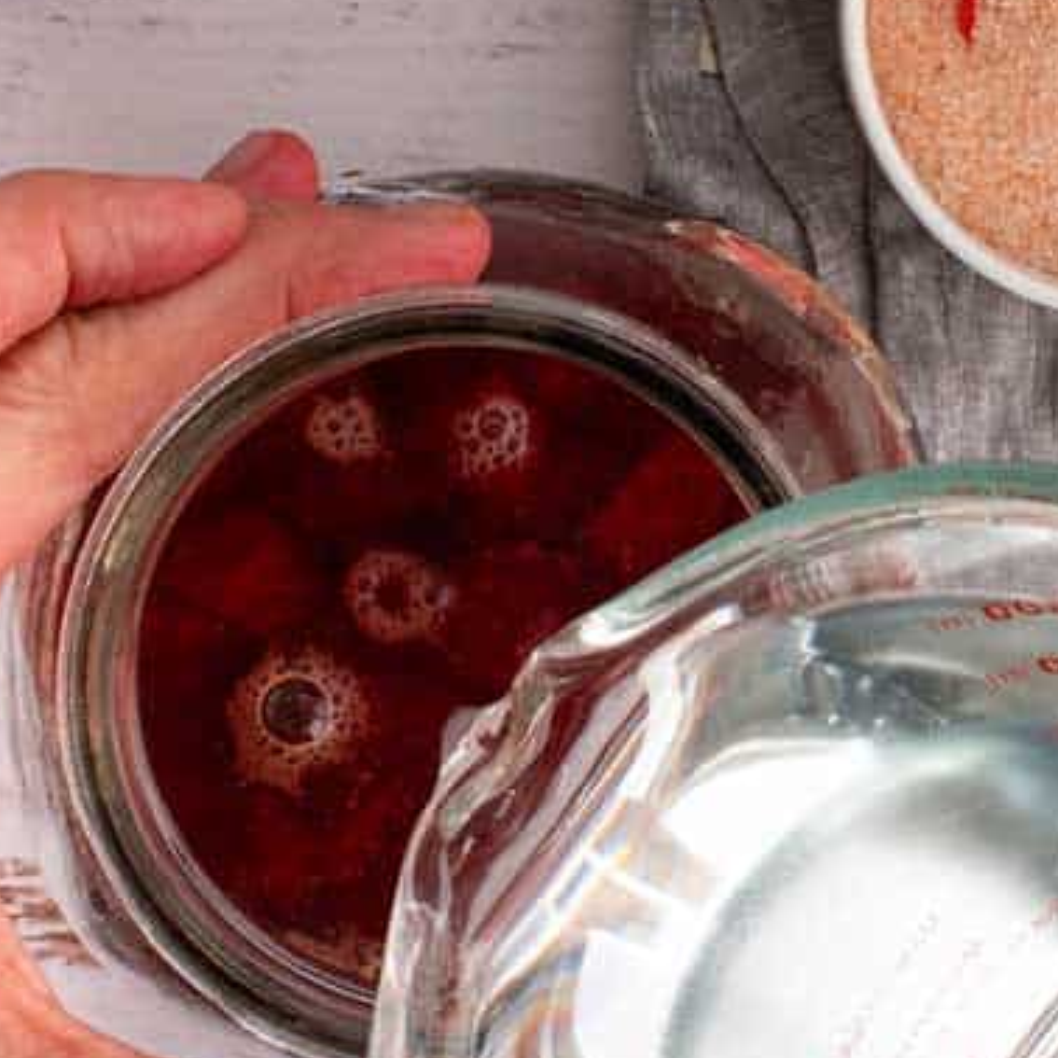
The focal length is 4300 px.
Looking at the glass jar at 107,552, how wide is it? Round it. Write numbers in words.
Four inches.
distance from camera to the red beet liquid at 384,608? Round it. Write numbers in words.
Twenty-three inches.
